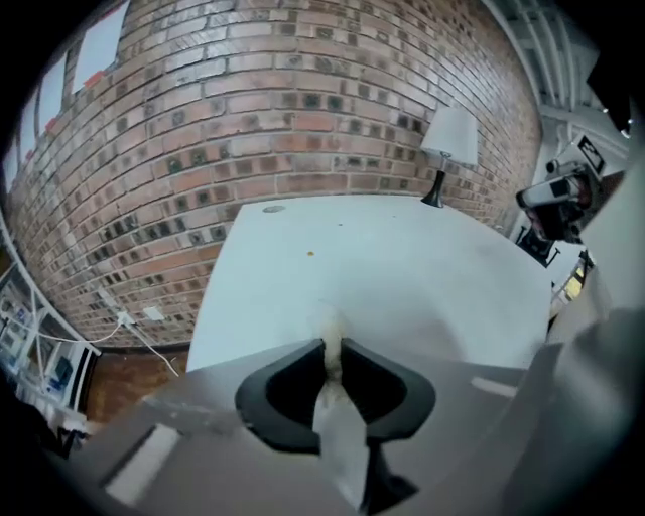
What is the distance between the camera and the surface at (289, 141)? 355 millimetres
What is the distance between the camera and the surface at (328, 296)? 154 millimetres
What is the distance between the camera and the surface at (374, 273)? 184 millimetres
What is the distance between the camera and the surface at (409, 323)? 130 millimetres
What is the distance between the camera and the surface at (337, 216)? 335 millimetres
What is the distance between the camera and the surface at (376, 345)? 114 millimetres
